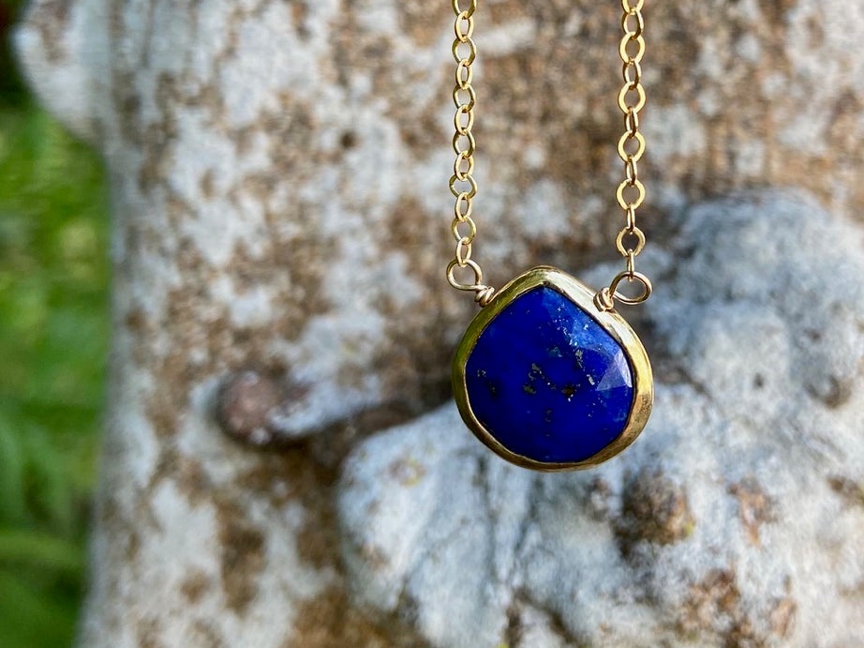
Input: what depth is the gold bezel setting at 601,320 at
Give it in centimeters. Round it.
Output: Roughly 12 centimeters from the viewpoint.
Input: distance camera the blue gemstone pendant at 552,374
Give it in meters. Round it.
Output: 0.12 meters, roughly.
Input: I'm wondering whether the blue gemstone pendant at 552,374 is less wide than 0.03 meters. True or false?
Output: True
